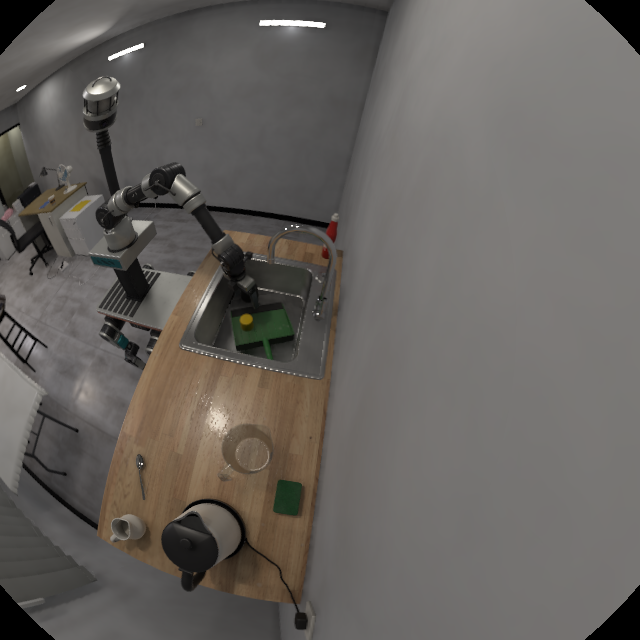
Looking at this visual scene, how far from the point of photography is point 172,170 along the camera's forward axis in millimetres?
571

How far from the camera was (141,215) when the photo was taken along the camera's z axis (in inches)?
103.67

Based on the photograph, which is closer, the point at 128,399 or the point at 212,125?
the point at 128,399

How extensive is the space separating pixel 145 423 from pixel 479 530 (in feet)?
2.679

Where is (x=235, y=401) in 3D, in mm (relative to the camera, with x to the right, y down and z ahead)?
(-252, 243, 691)

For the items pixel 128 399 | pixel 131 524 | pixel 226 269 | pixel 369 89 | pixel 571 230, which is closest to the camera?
pixel 571 230

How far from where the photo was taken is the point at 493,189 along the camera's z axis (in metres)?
0.139

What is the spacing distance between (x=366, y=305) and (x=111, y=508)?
917 mm

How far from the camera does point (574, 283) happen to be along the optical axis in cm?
7.3

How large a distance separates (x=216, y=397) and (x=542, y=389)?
0.760 m

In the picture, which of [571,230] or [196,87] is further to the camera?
[196,87]

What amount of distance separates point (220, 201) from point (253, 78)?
5.138 feet

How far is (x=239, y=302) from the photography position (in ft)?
3.676

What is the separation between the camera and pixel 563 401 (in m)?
0.069

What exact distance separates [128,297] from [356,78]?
8.202ft

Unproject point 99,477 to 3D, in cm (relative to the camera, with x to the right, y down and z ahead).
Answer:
(-149.3, 106.7, 97.4)

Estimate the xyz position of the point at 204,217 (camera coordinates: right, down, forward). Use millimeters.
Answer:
(-358, -317, 674)

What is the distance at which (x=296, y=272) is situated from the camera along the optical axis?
43.24 inches

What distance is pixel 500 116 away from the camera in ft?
0.378

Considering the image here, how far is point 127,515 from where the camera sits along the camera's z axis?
37.1 centimetres

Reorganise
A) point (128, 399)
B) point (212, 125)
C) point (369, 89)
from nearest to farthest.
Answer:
point (128, 399), point (369, 89), point (212, 125)

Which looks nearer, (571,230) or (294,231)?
(571,230)

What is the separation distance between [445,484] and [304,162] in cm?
278.8
